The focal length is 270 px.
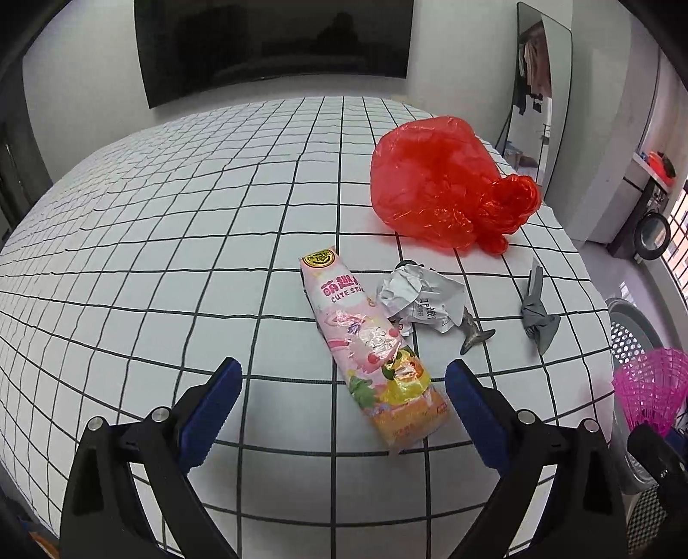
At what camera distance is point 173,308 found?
156 millimetres

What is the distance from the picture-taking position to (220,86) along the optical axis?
92.9cm

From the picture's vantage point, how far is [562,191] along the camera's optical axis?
1138mm

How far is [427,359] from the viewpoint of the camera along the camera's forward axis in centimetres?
14.1

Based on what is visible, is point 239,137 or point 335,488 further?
point 239,137

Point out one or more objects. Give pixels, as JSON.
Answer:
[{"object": "pink shuttlecock", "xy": [652, 389]}, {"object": "grey basket", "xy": [624, 331]}]

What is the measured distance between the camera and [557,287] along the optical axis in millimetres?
174

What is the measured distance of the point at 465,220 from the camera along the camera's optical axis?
171 millimetres

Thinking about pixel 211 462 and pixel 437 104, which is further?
pixel 437 104

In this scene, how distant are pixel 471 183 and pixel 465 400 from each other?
14.3 centimetres

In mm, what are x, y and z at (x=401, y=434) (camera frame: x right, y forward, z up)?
(26, 105, -66)

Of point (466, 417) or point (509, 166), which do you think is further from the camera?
point (509, 166)

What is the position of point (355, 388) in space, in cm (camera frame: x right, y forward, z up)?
(0.5, 12.0, -4.8)

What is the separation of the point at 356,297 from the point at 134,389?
6.02 inches

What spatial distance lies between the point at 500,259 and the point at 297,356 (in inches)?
6.90

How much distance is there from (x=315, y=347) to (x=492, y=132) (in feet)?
5.424

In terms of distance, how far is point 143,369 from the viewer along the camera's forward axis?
12.7 centimetres

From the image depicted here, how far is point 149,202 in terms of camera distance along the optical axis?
0.241 meters
